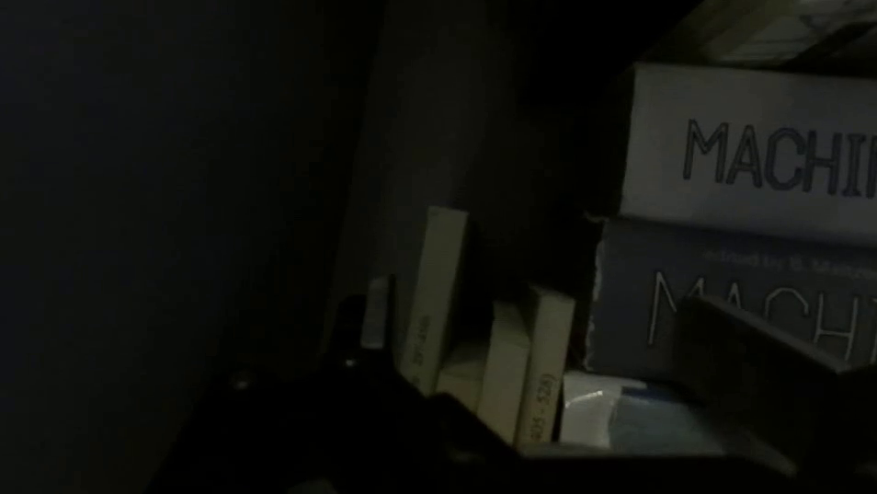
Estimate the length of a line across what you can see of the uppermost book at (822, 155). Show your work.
Real span ≈ 4.0 cm
Endpoints: (816, 239), (829, 77)
Apparent span = sqrt((829 - 816)^2 + (239 - 77)^2) = 163 px
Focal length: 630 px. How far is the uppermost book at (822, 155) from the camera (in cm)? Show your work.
Depth = focal length * real span / apparent span = 630 * 4.0 / 163 = 15.5 cm
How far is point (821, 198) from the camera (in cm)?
15.2
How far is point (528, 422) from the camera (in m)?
0.15
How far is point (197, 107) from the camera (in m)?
0.15
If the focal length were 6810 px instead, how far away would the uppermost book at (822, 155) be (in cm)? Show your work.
Depth = focal length * real span / apparent span = 6810 * 4.0 / 163 = 167.1 cm
